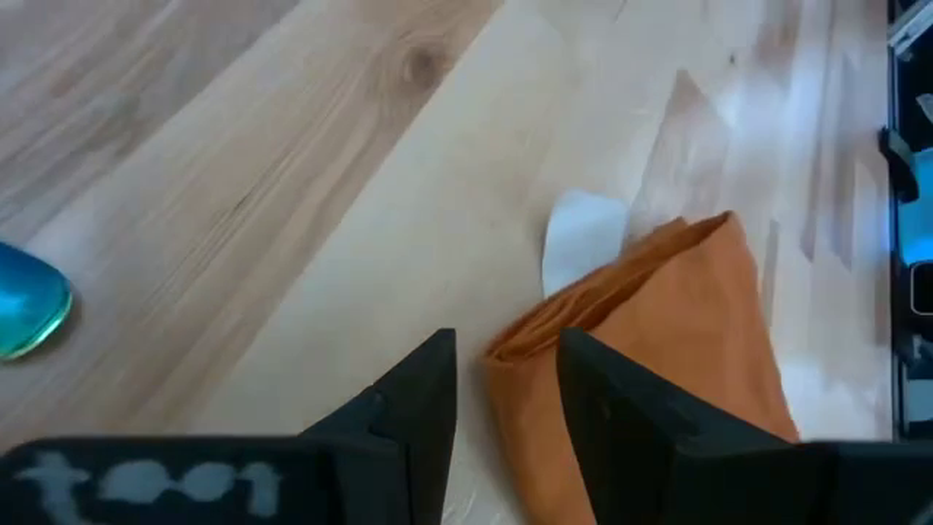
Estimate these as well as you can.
To be level with the orange napkin at (671,350), the gripper must still advance 4cm.
Straight-line range from the fingertips to the white scrap at (583,241): 7cm.
From the hand's current position, the orange napkin at (671,350) is to the right.
The gripper, to aim squarely at the orange napkin at (671,350), must move in the image down.
